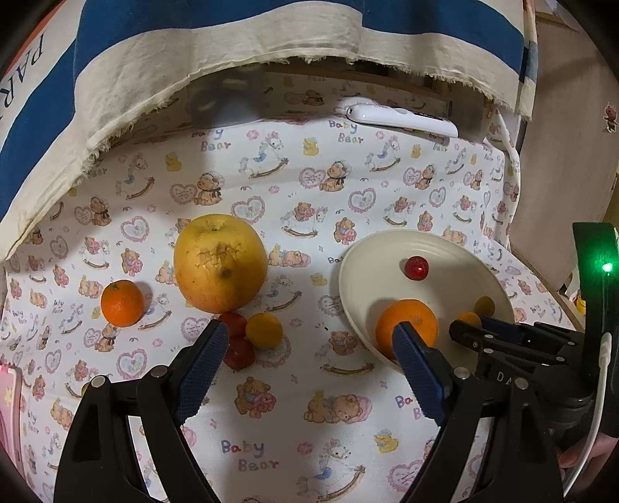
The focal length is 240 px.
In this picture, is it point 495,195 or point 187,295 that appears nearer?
point 187,295

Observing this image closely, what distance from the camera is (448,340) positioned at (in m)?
0.184

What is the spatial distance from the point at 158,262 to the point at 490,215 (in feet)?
1.777

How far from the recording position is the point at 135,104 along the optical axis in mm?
77

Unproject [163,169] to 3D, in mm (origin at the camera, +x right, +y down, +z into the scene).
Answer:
(-136, -83, 182)

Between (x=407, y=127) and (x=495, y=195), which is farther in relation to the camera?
(x=495, y=195)

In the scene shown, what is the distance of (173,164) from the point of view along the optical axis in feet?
0.601

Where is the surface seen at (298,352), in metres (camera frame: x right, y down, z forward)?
(-0.008, 0.077, 0.184)

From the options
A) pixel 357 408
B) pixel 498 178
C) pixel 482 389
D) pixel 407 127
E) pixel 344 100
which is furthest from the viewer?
pixel 498 178

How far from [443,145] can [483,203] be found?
0.502 ft

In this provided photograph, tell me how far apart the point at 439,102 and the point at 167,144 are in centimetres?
41.8

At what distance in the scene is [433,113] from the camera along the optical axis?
32.0 cm

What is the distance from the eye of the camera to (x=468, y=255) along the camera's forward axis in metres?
0.248

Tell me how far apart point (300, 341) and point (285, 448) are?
91mm

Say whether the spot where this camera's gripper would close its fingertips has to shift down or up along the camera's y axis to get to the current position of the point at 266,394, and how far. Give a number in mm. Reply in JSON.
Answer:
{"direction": "down", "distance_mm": 67}

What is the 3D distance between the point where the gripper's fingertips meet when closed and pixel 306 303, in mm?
94

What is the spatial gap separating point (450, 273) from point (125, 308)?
0.351m

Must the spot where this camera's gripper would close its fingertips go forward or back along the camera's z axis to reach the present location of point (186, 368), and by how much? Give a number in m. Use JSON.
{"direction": "back", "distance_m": 0.060}

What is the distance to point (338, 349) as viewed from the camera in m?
0.187

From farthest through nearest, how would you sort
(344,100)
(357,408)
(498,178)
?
1. (498,178)
2. (344,100)
3. (357,408)

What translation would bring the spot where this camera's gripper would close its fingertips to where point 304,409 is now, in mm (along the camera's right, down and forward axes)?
(-3, 75, 16)

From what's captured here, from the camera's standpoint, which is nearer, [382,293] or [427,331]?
[427,331]

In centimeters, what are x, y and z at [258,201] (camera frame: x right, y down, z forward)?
(-5.2, -6.0, 24.2)

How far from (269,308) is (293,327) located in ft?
0.100

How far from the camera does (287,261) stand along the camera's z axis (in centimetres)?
26.7

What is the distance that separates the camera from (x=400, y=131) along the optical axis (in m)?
0.225

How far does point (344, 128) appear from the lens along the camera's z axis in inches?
8.37
